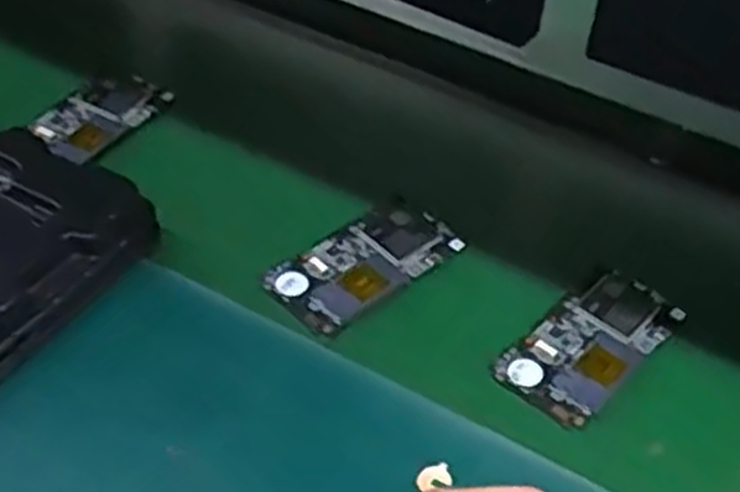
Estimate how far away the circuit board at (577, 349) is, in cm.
56.6
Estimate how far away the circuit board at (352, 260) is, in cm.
59.8
